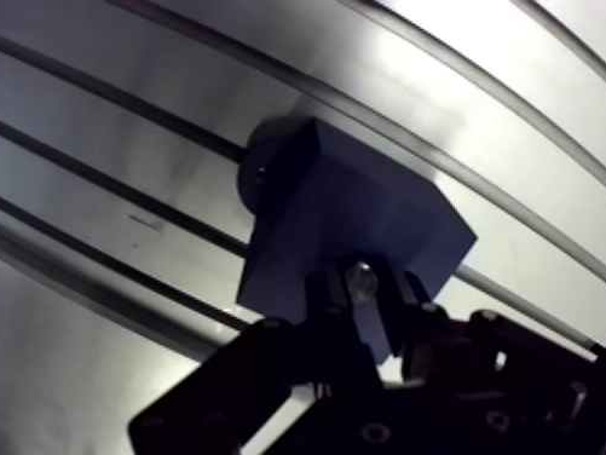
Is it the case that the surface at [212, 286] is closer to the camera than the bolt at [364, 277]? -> no
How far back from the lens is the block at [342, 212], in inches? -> 7 inches
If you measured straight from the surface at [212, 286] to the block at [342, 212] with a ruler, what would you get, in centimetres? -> 13 centimetres
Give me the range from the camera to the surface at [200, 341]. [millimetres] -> 296 millimetres
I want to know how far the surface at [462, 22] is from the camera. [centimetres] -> 21 centimetres
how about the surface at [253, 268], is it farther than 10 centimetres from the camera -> yes
